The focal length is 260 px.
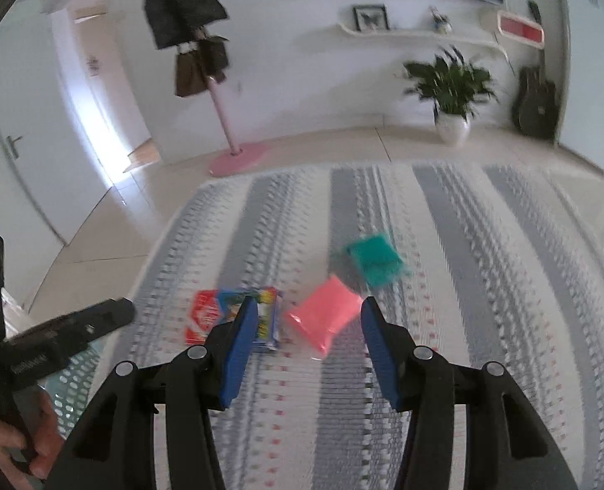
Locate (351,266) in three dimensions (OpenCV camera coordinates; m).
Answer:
(0.050, 0.022, 0.253)

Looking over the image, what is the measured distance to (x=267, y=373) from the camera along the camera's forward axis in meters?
0.19

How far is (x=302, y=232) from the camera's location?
0.984 ft

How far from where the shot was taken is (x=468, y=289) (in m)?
0.20

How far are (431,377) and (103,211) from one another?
2172 mm

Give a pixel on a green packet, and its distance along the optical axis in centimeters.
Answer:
[375, 258], 23.7 centimeters

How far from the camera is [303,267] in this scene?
26.5cm

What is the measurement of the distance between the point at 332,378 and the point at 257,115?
1.55 meters

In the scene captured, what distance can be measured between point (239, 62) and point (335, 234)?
1.42 m

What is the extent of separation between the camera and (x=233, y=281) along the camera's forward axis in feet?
0.89

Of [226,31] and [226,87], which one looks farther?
[226,87]

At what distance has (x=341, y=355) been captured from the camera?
194 mm

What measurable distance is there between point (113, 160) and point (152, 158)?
469mm

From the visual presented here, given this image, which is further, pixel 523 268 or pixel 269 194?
pixel 269 194

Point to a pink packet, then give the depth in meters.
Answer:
[324, 317], 0.205 meters

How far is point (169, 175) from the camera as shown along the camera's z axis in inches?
61.26

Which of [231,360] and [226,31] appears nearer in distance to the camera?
[231,360]

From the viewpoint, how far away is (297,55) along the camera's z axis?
112.3cm

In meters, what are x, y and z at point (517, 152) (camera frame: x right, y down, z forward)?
(1.212, -0.521, 0.987)
